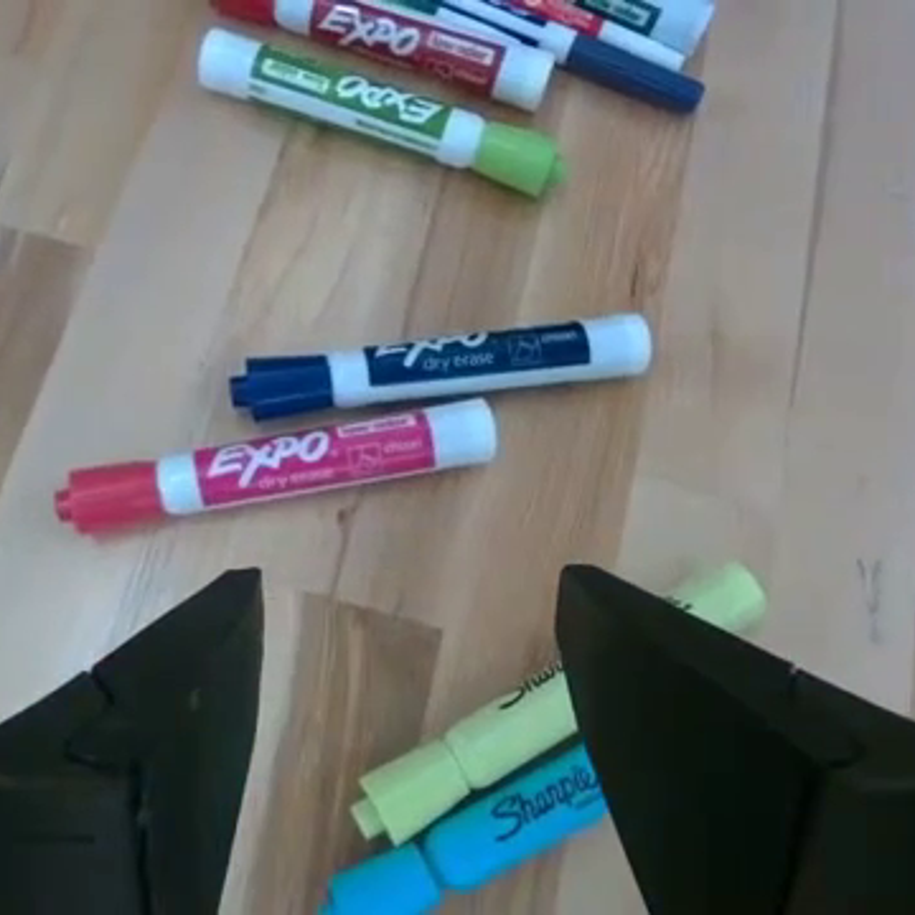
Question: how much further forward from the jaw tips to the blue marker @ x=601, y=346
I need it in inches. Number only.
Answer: 5.4

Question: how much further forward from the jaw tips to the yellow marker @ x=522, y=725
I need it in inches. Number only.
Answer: 2.9

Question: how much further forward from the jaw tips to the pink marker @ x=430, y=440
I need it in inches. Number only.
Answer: 4.6

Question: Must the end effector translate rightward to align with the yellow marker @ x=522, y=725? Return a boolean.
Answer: true

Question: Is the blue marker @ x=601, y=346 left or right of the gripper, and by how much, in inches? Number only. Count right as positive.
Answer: 2.5

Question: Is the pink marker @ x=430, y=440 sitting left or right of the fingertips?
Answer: right

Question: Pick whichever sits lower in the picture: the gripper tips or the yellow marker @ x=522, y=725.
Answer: the yellow marker @ x=522, y=725

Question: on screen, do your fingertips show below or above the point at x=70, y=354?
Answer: below

